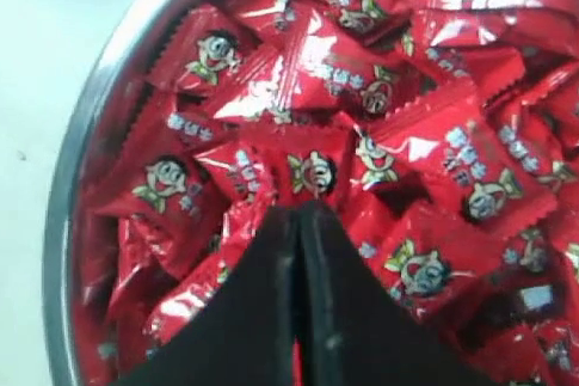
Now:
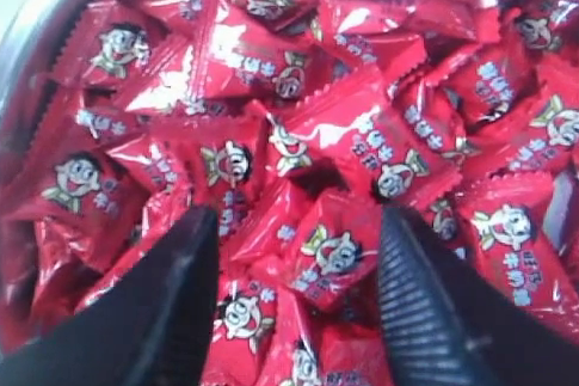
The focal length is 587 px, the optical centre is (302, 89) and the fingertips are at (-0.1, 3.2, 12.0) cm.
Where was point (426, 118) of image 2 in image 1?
[521, 139]
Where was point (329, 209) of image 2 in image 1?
[417, 223]
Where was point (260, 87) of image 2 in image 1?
[348, 100]
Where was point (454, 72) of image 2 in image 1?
[553, 90]
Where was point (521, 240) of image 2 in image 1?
out of view
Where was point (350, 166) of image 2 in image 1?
[440, 182]
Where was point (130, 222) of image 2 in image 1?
[209, 230]
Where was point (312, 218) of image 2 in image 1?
[398, 231]
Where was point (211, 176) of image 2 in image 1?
[296, 184]
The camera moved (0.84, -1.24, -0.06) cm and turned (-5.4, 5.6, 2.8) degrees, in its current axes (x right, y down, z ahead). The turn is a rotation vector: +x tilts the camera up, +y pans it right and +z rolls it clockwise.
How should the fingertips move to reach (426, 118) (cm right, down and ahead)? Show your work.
Match in image 1: (521, 139)
Lens distortion: small
Corrected for the turn = (521, 139) rotated by (5.4, -5.6, -2.8) degrees = (458, 74)
Disparity in y = 74 - 118 = -44 px
Pixels from centre = 74 - 89 = -15 px
Depth = (focal length × move down - pixels from centre × move ahead) / disparity = (587 × (-1.24) - (-15) × (-0.06)) / (-44) = (-727.88 - 0.9) / (-44) = -728.78 / (-44) = 16.6 cm
Right of the camera = (x - centre x) × depth / focal length = (426 - 302) × 16.6 / 587 = 3.5 cm
Down from the camera = (y - centre y) × depth / focal length = (118 - 89) × 16.6 / 587 = 0.8 cm
Offset = (right, down, depth) - fingertips = (3.5, 0.8, 16.6) - (-0.1, 3.2, 12.0) = (3.6, -2.4, 4.6) cm
Between the fingers? no
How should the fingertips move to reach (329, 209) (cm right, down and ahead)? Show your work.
Match in image 1: (417, 223)
Lens distortion: small
Corrected for the turn = (417, 223) rotated by (5.4, -5.6, -2.8) degrees = (362, 160)
Disparity in y = 160 - 209 = -49 px
Pixels from centre = 160 - 89 = 71 px
Depth = (focal length × move down - pixels from centre × move ahead) / disparity = (587 × (-1.24) - 71 × (-0.06)) / (-49) = (-727.88 - (-4.26)) / (-49) = -723.62 / (-49) = 14.8 cm
Right of the camera = (x - centre x) × depth / focal length = (329 - 302) × 14.8 / 587 = 0.7 cm
Down from the camera = (y - centre y) × depth / focal length = (209 - 89) × 14.8 / 587 = 3.0 cm
Offset = (right, down, depth) - fingertips = (0.7, 3.0, 14.8) - (-0.1, 3.2, 12.0) = (0.8, -0.2, 2.8) cm
Between the fingers? no
